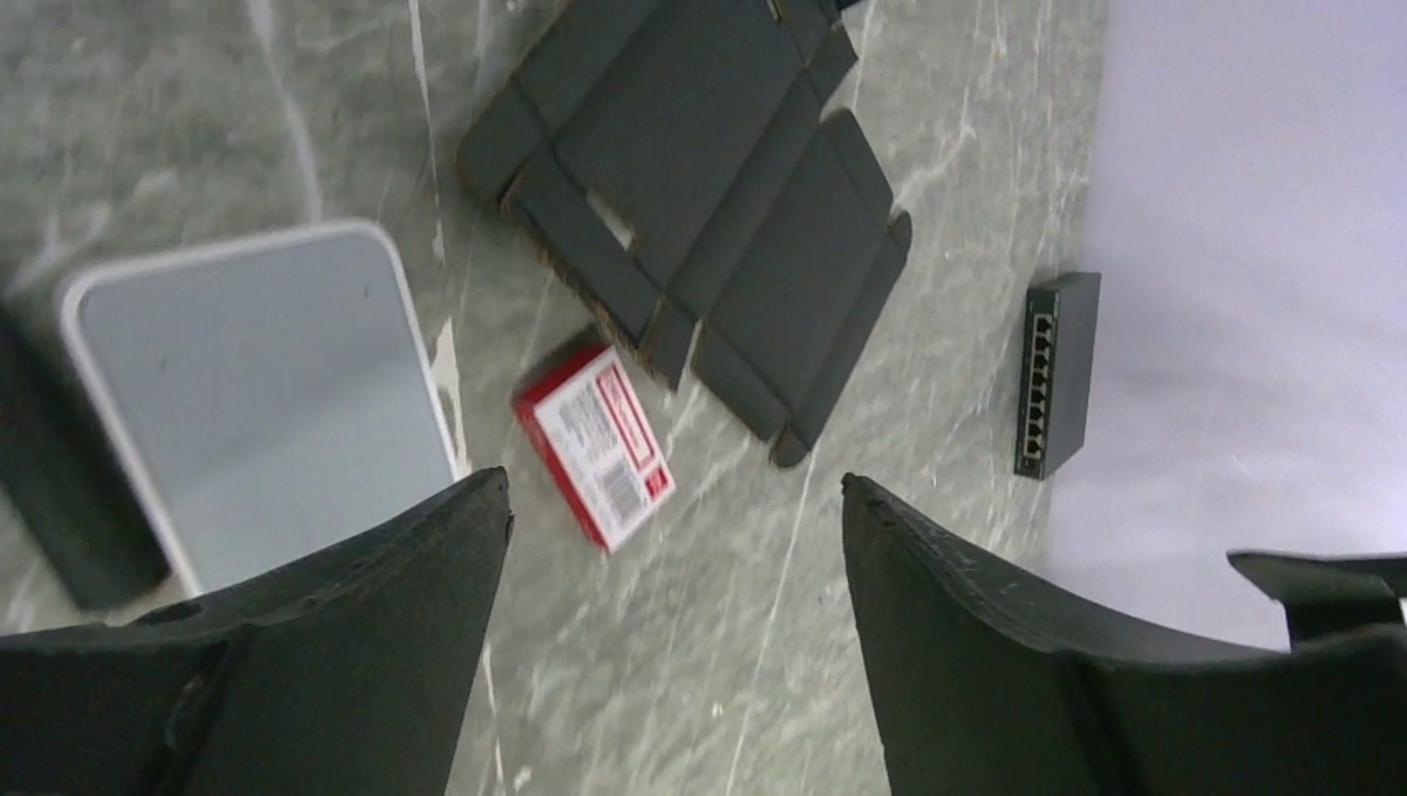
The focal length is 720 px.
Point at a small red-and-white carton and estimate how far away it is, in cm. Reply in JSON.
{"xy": [583, 422], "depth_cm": 24.6}
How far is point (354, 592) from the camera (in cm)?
8.6
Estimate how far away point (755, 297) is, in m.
0.32
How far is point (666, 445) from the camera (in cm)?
29.9
